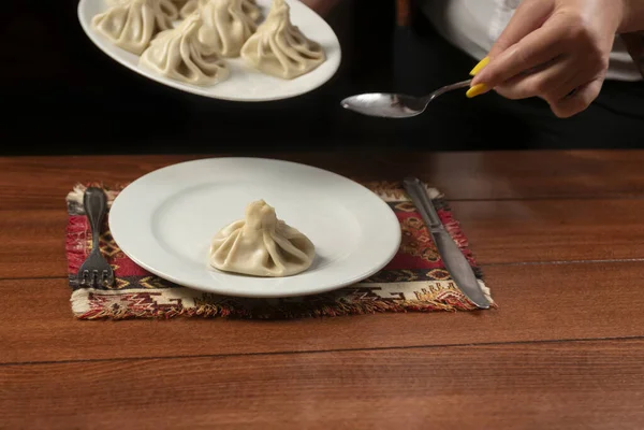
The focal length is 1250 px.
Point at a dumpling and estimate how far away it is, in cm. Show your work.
Position in the image: (261, 245)
Endpoints: (211, 242), (315, 249)
Apparent size = √((315 - 211)² + (249 - 242)²) = 104 px
Real size ≈ 8.5 cm
Distance = focal length × real size / apparent size = 1250 × 8.5 / 104 = 102.2 cm
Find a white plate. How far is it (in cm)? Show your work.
Position in the image: (221, 200)
Endpoints: (110, 215), (399, 232)
Apparent size = √((399 - 110)² + (232 - 215)²) = 289 px
Real size ≈ 25.4 cm
Distance = focal length × real size / apparent size = 1250 × 25.4 / 289 = 109.9 cm
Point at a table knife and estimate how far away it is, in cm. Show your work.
Position in the image: (445, 244)
Endpoints: (408, 177), (482, 307)
Apparent size = √((482 - 408)² + (307 - 177)²) = 150 px
Real size ≈ 13.0 cm
Distance = focal length × real size / apparent size = 1250 × 13.0 / 150 = 108.3 cm
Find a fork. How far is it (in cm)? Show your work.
Position in the image: (94, 258)
Endpoints: (94, 187), (96, 286)
Apparent size = √((96 - 94)² + (286 - 187)²) = 99 px
Real size ≈ 8.1 cm
Distance = focal length × real size / apparent size = 1250 × 8.1 / 99 = 102.3 cm
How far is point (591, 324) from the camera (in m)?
1.012
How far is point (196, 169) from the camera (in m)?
1.155
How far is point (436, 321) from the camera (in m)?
1.000
